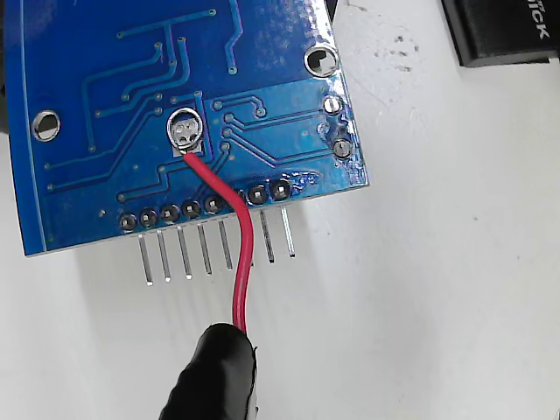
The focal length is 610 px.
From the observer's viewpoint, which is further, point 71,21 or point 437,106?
point 437,106

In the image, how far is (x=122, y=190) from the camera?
136mm

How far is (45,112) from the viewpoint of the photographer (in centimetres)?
13.5

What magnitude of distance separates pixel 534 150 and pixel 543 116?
15mm

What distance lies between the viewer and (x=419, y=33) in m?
0.223

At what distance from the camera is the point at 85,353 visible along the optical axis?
8.50 inches

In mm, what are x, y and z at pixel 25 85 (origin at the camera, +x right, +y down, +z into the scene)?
(-69, -32, 135)

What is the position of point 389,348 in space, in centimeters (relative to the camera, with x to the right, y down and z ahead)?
(3.4, 5.1, 21.7)

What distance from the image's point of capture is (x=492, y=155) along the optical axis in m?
0.221

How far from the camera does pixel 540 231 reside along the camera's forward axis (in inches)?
8.62

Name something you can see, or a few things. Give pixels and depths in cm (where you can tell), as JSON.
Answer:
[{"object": "black sleeve", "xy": [214, 376]}, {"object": "white counter", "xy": [437, 262], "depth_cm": 21.9}, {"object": "ring terminal", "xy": [185, 132]}]

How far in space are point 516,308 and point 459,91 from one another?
8.7 centimetres

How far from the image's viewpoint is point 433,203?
0.721 feet

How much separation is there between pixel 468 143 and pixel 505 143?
1.6cm

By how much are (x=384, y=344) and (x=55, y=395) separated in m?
0.132

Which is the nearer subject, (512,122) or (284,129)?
(284,129)

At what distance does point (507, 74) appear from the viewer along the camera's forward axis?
22.3 centimetres

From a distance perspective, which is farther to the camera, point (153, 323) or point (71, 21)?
point (153, 323)
